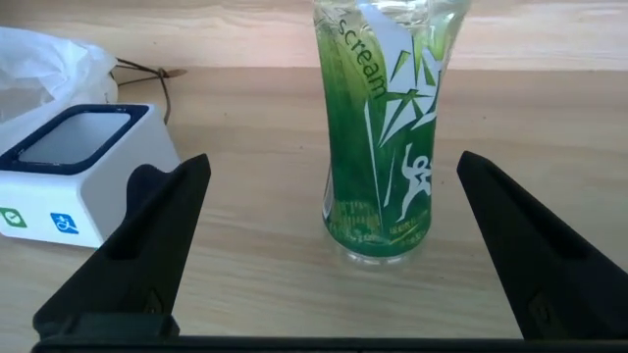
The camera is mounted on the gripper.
[request] Of the spot at (464, 278) and the spot at (425, 87), which one is farther from the camera?
[reply] the spot at (464, 278)
[request] Quick one: the spot at (611, 298) nearer the lens than the spot at (607, 186)?
[reply] yes
[request] What depth does the camera see the spot at (260, 273) at?
[reply] around 21.0 centimetres
[request] How far into the scene is the spot at (546, 65), counting from the camera?
[reply] around 42.7 centimetres
